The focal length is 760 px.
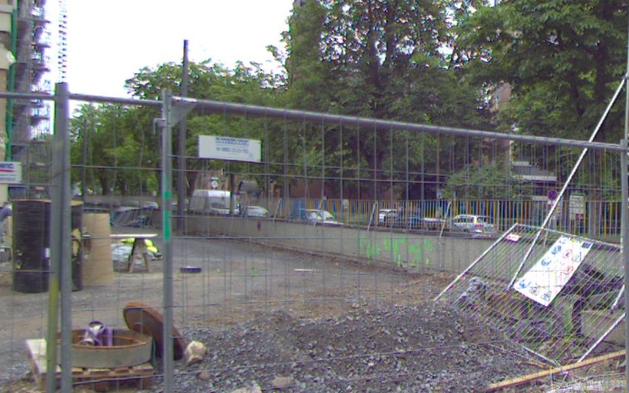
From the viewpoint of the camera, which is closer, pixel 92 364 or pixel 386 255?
pixel 92 364

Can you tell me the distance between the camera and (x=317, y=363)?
262 inches

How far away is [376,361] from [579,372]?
2.49 m

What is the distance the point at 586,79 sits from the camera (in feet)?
63.9

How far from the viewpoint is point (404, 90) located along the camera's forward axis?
27.2 m

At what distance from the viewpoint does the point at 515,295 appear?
33.1 feet

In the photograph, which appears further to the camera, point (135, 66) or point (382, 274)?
point (135, 66)

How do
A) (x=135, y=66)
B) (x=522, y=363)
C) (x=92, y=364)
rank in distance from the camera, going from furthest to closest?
(x=135, y=66) > (x=522, y=363) > (x=92, y=364)

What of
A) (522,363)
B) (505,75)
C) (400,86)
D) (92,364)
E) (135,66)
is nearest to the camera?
(92,364)

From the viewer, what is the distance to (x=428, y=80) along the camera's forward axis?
87.2 feet

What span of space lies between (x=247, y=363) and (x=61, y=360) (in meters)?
1.37

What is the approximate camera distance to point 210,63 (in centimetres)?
5870

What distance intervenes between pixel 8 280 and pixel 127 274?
2.71m

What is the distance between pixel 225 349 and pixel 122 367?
81 centimetres

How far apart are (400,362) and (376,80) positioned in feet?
81.7

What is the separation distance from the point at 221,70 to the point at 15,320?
51.1 metres

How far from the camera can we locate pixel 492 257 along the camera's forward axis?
52.1 feet

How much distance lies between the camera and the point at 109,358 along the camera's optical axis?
629cm

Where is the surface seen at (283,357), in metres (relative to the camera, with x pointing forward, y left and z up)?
(6.43, 0.24, -1.29)

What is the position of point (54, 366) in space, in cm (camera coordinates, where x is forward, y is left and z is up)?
(670, 207, -135)

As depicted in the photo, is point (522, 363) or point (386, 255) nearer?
point (522, 363)

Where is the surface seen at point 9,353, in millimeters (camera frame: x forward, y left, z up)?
(8111, 2911, -1495)

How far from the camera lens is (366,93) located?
29.4 metres
